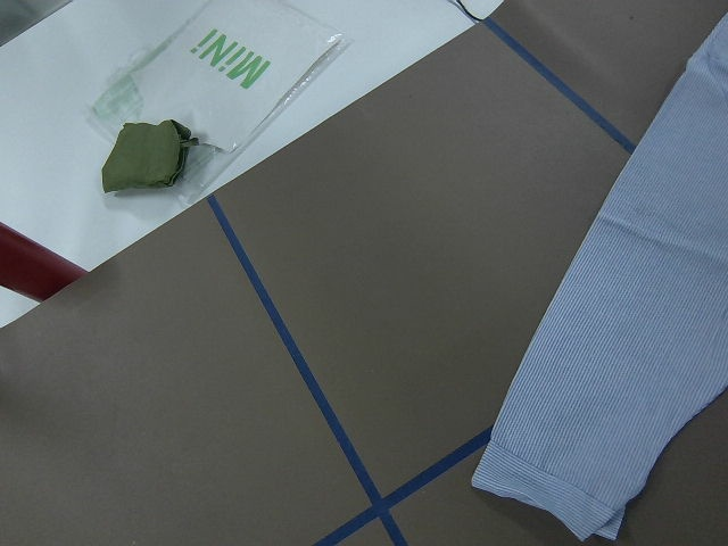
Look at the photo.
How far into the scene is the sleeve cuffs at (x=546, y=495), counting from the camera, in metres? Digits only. 0.430
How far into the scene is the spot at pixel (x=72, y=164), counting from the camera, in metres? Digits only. 0.850
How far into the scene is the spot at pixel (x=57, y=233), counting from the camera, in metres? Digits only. 0.796
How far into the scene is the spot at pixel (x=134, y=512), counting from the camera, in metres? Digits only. 0.508
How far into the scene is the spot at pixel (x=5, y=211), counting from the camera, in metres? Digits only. 0.842
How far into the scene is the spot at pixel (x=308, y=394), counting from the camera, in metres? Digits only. 0.516
